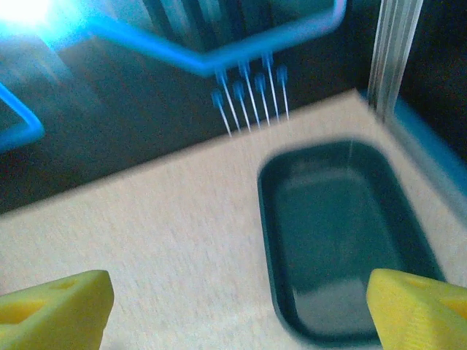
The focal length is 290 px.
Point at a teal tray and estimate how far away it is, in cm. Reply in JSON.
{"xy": [339, 220], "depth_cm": 38.5}
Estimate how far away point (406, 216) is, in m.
0.323
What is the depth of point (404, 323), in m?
0.074
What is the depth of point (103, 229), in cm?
47.3
